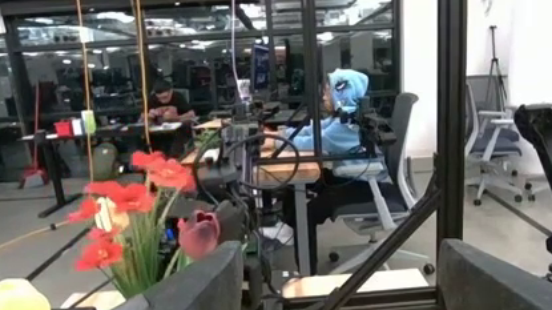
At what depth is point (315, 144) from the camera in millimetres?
2165

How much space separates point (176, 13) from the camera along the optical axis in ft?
15.309

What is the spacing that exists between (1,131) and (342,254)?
13.986 feet

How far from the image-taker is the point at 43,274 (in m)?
3.033

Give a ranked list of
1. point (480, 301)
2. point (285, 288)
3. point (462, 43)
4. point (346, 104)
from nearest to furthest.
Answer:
point (480, 301) < point (462, 43) < point (285, 288) < point (346, 104)

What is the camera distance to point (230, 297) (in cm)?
9.0

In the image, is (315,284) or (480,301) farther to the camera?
(315,284)

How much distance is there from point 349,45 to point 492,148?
6.241ft

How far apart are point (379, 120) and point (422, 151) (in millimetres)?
2732

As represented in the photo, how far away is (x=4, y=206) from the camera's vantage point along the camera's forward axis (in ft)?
15.151

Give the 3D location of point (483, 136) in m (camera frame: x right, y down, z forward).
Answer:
(1.902, -0.172, 3.828)

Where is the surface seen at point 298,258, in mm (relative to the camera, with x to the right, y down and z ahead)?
(122, 547, 2238)

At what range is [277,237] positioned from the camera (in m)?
2.531

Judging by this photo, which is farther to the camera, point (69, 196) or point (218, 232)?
point (69, 196)

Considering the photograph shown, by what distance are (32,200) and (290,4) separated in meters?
3.447

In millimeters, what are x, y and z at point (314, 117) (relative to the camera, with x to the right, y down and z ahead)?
(198, -184, 2175)

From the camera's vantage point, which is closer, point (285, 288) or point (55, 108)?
point (285, 288)

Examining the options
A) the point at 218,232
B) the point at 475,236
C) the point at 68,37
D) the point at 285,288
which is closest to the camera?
the point at 218,232

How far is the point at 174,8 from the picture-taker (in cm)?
466.6

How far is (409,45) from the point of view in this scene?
4.606 m

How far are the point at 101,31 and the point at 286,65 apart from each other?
84.50 inches

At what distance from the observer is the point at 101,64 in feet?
15.644

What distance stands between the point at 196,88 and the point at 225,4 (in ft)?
3.051
